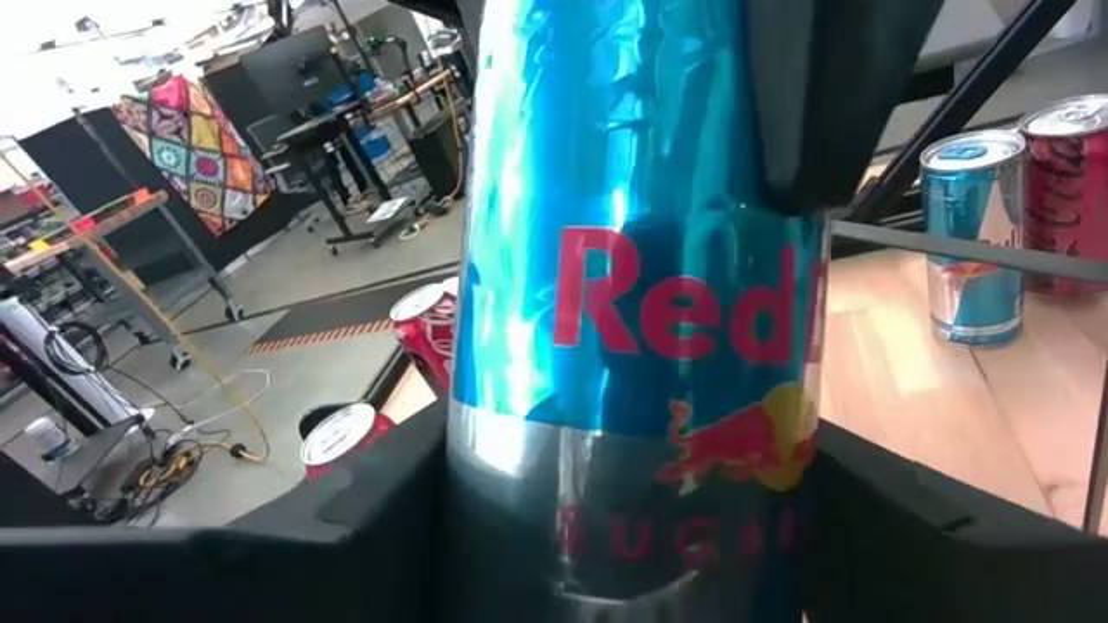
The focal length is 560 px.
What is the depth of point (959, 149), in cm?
33.9
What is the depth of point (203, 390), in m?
3.178
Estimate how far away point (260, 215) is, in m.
5.241
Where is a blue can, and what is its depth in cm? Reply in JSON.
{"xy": [641, 326], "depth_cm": 6.6}
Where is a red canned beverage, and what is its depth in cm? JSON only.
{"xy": [1063, 130], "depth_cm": 33.3}
